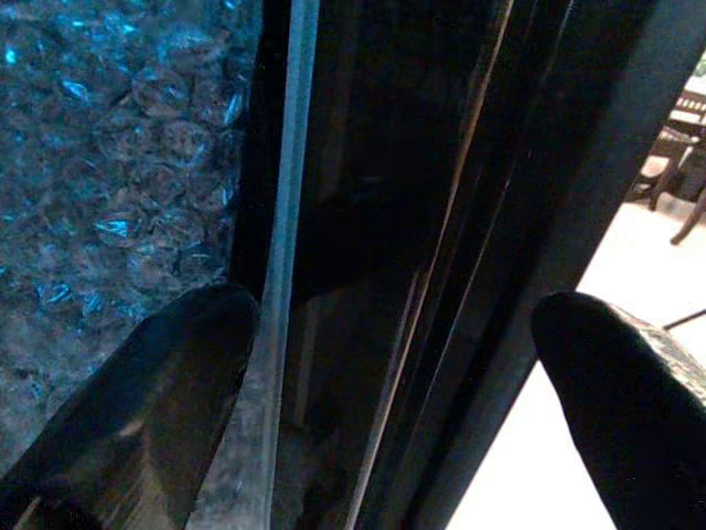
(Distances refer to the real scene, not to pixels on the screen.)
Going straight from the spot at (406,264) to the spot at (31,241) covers 8 centimeters.
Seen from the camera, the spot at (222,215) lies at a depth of 10 centimeters.
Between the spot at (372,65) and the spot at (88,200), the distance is 6 centimeters.
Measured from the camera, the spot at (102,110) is 8 centimeters away.
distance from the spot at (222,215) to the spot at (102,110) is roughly 3 centimeters
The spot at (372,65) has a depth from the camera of 8 centimeters.
